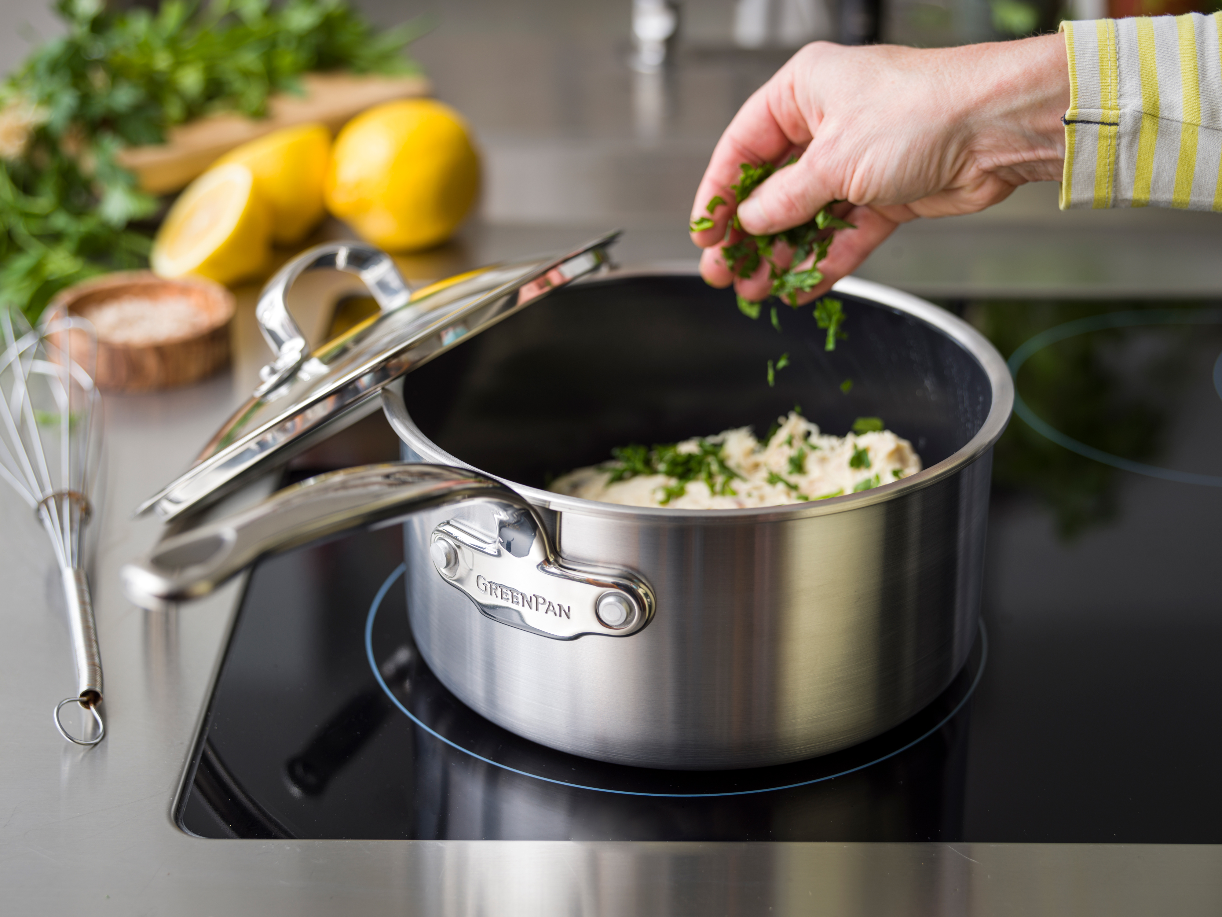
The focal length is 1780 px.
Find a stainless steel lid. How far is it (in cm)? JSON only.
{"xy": [357, 357], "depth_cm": 56.5}
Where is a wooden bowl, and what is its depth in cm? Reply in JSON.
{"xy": [153, 329], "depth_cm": 78.5}
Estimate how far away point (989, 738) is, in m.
0.58
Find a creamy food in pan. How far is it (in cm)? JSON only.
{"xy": [748, 467], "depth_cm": 67.8}
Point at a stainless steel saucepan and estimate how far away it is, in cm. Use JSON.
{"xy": [656, 576], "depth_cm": 51.6}
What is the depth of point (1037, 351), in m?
0.81
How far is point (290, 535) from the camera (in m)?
0.44
